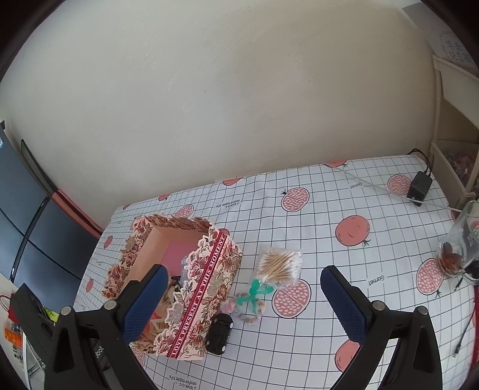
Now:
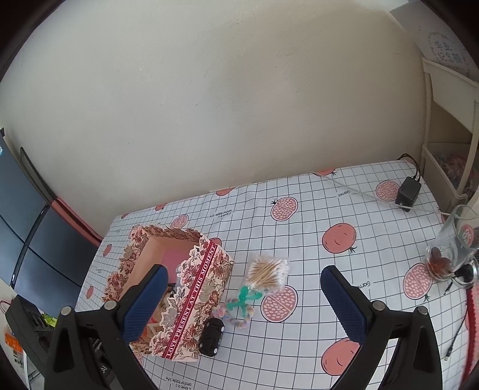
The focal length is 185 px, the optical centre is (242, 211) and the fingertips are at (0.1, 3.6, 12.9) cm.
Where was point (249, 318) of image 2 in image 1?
[260, 313]
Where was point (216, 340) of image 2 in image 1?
[224, 337]
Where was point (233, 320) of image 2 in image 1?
[242, 316]
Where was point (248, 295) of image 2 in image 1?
[259, 289]
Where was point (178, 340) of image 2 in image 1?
[184, 338]
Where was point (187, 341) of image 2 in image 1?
[194, 339]
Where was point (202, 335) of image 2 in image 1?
[209, 332]
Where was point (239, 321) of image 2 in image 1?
[248, 316]
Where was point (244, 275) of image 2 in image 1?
[254, 268]
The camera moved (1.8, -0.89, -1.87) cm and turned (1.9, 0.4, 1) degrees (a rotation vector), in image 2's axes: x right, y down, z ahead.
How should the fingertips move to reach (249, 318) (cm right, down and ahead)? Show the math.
Same point in image 1: (260, 313)
Lens distortion: too large to triangulate
Depth ≈ 28.8 cm
Right of the camera ≈ 1.1 cm
Down from the camera ≈ 18.9 cm
From the fingertips = (right, down, depth) − fingertips = (1.1, 18.9, 28.8) − (0.1, 3.6, 12.9) = (1.0, 15.3, 15.9) cm
Would the fingertips close on that exact spot? no
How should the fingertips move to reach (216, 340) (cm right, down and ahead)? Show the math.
Same point in image 1: (224, 337)
Lens distortion: too large to triangulate
Depth ≈ 25.7 cm
Right of the camera ≈ -4.5 cm
Down from the camera ≈ 21.9 cm
From the fingertips = (right, down, depth) − fingertips = (-4.5, 21.9, 25.7) − (0.1, 3.6, 12.9) = (-4.6, 18.3, 12.8) cm
Would the fingertips close on that exact spot? no
